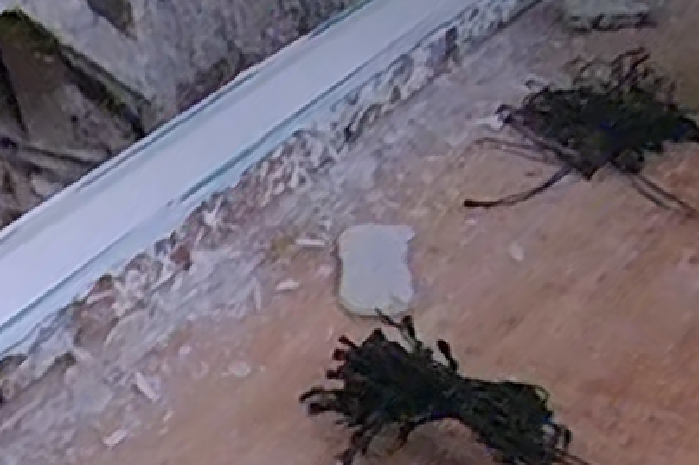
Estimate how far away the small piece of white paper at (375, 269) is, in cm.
74.4
